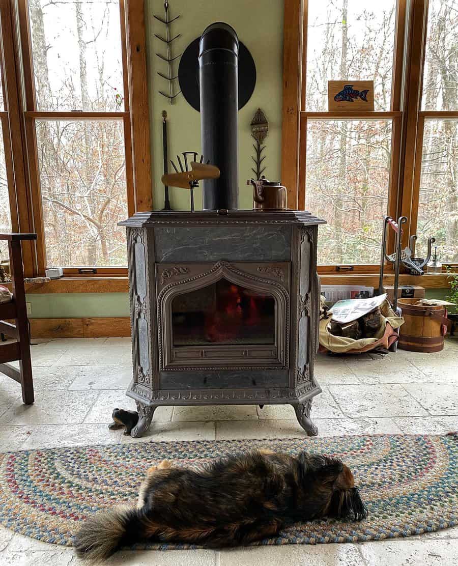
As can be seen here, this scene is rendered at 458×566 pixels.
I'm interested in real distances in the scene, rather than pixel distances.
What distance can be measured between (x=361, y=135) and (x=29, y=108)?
8.21 feet

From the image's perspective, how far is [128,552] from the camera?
1.35 m

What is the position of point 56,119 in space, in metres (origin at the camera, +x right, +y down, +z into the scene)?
(-1.29, -1.22, 3.32)

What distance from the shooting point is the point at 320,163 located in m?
3.44

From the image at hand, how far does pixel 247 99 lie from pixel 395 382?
2.19 metres

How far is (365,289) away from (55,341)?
7.92 ft

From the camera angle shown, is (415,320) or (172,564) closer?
(172,564)

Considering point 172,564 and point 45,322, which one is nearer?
point 172,564

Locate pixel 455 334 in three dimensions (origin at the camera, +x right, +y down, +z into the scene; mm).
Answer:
(1809, 412, 3555)

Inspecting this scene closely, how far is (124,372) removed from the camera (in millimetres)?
2771

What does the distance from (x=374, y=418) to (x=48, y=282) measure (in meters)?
2.53

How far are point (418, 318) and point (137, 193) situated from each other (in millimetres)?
2213

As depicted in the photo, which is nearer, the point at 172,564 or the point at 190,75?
the point at 172,564

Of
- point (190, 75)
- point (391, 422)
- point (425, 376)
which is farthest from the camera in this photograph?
point (190, 75)

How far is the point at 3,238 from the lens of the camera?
2.23 metres

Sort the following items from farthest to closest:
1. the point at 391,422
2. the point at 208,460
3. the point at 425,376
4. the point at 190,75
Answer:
1. the point at 190,75
2. the point at 425,376
3. the point at 391,422
4. the point at 208,460

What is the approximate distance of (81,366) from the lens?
9.45ft

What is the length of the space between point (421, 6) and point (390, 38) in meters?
0.27

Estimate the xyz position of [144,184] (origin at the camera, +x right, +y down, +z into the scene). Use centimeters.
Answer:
(-63, -73, 332)

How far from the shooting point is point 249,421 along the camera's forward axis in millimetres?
2143

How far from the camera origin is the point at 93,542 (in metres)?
1.33

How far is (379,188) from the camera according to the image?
3494 mm

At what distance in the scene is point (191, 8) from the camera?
123 inches
